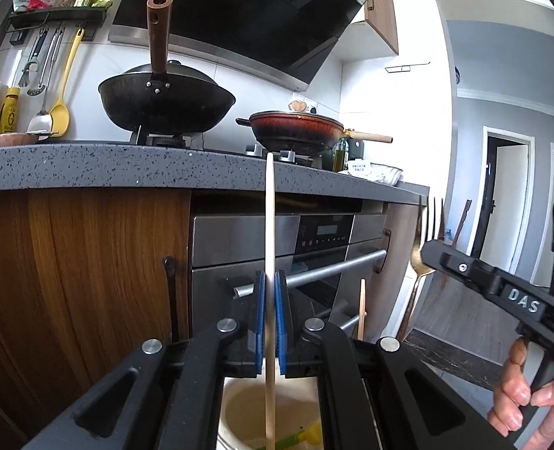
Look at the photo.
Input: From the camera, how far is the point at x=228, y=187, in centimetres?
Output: ~29.3 centimetres
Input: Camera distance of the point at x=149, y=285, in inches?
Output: ~11.0 inches
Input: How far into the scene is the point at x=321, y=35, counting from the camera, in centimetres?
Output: ~78.8 centimetres
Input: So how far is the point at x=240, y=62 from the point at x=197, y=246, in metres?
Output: ~0.809 metres
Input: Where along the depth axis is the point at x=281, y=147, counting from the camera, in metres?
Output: ~0.720 metres
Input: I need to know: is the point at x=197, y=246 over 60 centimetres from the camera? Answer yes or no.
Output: No
